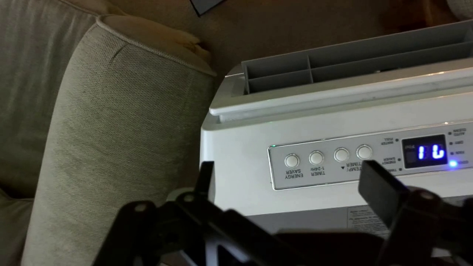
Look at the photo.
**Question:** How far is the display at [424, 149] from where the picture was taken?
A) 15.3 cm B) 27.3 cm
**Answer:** B)

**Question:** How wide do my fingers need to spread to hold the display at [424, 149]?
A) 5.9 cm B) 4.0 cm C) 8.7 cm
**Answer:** B)

